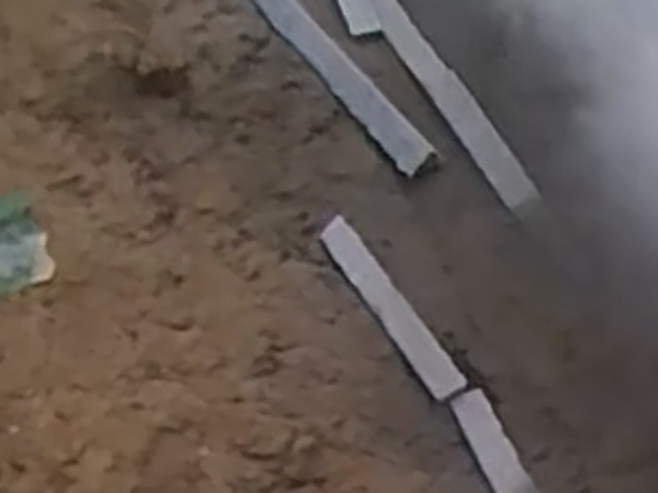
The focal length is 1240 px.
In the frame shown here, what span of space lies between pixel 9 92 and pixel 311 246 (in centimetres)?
23.5

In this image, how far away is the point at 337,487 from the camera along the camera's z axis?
24.18 inches

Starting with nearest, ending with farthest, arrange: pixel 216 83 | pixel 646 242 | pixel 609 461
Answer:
pixel 646 242
pixel 609 461
pixel 216 83

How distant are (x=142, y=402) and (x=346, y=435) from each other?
105mm

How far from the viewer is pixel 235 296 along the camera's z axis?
0.67m

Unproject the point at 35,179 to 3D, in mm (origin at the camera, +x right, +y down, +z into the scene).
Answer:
(-169, -39, 731)

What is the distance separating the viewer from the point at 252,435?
0.62 meters

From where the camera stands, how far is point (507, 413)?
2.028 feet

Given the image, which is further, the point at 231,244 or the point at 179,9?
the point at 179,9

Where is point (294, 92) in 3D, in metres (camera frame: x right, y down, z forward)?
(-0.020, -0.090, 0.729)

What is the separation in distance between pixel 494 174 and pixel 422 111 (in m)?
0.06

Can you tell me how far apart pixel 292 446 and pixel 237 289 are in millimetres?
95

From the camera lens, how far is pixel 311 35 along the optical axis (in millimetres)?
740

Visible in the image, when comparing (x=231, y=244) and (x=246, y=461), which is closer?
(x=246, y=461)

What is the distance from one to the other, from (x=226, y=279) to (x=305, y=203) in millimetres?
60

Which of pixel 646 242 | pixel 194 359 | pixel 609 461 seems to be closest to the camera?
pixel 646 242

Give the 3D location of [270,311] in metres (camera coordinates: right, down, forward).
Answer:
(-0.031, 0.034, 0.659)

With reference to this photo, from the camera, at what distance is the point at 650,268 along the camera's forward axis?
1.272 ft

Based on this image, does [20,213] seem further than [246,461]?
Yes

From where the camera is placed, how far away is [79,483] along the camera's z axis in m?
0.62

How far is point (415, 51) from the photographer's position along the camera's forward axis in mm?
715

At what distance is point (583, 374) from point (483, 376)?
0.177ft

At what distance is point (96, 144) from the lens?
0.75m
